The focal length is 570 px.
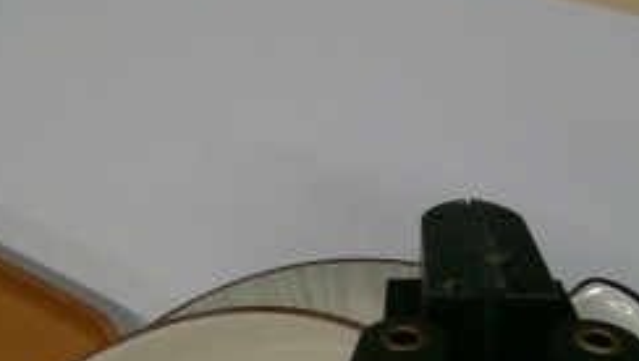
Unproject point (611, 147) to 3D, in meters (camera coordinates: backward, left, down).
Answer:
(-0.220, -0.120, -0.014)

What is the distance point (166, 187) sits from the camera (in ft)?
0.801

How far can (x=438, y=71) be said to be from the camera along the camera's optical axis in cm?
26.3

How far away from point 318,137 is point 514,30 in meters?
0.114

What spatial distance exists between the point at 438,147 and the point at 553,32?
95mm

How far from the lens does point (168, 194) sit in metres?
0.241

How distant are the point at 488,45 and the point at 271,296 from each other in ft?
0.552

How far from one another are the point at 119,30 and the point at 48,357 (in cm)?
17.9

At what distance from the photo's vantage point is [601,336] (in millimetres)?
66

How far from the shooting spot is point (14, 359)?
0.663 feet

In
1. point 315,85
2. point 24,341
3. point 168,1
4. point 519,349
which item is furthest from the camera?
point 168,1

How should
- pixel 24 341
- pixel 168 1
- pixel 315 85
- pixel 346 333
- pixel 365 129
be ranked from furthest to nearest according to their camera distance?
1. pixel 168 1
2. pixel 315 85
3. pixel 365 129
4. pixel 24 341
5. pixel 346 333

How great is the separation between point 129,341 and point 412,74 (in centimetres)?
18.3

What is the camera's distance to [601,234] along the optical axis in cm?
19.6

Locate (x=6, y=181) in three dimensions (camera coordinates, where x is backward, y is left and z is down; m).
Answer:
(-0.260, 0.128, 0.001)

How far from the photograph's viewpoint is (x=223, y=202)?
234mm

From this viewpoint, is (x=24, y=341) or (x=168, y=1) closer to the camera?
(x=24, y=341)

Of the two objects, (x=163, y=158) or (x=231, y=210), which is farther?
(x=163, y=158)

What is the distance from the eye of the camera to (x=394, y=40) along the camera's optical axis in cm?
28.1

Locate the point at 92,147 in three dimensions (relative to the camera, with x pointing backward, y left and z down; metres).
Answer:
(-0.265, 0.096, -0.014)

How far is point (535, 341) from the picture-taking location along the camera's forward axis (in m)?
0.073

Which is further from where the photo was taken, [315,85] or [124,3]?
[124,3]

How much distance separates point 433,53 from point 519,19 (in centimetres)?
5.0
